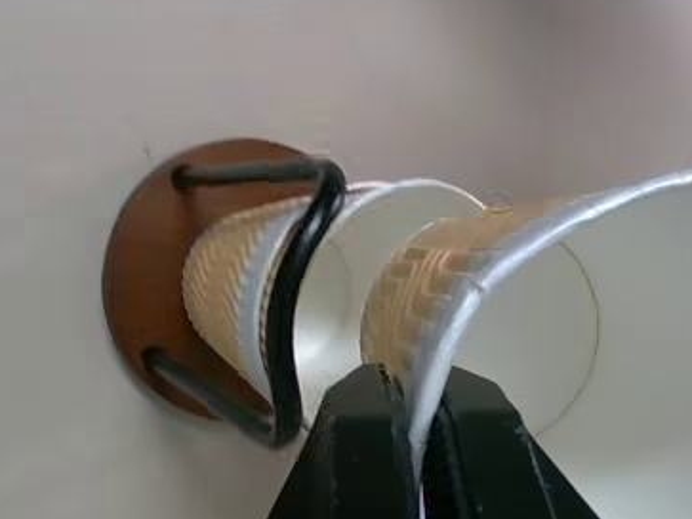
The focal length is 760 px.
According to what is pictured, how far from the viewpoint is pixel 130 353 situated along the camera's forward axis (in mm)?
263

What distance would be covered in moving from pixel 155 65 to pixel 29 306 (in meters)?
0.094

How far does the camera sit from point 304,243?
0.160 m

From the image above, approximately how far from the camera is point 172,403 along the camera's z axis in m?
0.281

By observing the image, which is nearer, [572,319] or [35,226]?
[572,319]

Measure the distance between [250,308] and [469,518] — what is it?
5.08 inches

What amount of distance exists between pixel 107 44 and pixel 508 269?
0.217m

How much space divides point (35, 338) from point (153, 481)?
0.071 m

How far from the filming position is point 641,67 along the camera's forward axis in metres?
0.395

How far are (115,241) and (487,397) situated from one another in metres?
0.202

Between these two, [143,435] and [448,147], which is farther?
[448,147]

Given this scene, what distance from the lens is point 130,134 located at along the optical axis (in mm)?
264

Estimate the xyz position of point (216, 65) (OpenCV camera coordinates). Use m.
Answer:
(-0.047, -0.070, 0.277)

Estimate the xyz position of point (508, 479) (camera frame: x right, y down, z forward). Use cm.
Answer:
(1.5, 2.0, 6.7)

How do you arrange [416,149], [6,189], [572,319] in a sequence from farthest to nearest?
[416,149]
[6,189]
[572,319]

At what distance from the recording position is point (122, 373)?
0.270 meters

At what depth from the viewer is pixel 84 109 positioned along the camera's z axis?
0.836 feet

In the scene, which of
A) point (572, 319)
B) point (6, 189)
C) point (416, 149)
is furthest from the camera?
point (416, 149)

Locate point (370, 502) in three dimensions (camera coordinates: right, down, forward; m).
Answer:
(0.002, 0.021, 0.064)

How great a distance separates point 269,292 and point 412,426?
0.090 metres

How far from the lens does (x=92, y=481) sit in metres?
0.267

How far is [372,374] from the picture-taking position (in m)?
0.085

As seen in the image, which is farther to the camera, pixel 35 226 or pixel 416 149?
pixel 416 149
